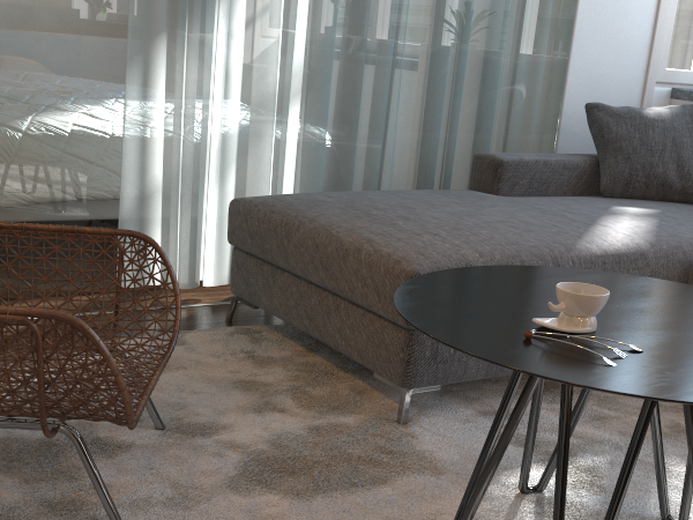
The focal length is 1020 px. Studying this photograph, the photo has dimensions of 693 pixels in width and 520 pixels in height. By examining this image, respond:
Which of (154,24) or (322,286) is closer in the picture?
(322,286)

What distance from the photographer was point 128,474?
2.09m

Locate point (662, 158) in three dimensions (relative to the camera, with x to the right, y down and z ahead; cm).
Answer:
(112, -35, 367)

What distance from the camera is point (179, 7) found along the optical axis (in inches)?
125

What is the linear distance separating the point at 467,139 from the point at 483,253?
1.39 m

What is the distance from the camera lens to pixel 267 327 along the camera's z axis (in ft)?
10.6

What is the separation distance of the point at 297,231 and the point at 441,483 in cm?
94

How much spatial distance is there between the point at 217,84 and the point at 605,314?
5.88ft

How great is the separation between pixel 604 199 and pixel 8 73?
2004 millimetres

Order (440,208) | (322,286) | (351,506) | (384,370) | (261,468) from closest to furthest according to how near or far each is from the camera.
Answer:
1. (351,506)
2. (261,468)
3. (384,370)
4. (322,286)
5. (440,208)

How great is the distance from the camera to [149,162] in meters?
3.22

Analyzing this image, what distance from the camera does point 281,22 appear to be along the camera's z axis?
3364mm

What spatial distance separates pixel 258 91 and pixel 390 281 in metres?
1.15

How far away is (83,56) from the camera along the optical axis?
119 inches

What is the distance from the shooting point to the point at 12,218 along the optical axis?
9.91 ft

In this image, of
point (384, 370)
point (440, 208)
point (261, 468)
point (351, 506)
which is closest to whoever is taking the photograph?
point (351, 506)

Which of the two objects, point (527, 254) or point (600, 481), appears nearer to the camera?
point (600, 481)

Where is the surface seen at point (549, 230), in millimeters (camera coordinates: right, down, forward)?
(570, -81, 2894)

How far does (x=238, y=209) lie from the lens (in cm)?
313

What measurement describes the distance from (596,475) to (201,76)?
176 centimetres

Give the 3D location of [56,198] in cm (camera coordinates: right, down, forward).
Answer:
(-87, -18, 308)

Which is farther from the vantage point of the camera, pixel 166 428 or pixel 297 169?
pixel 297 169

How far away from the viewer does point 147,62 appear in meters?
3.15
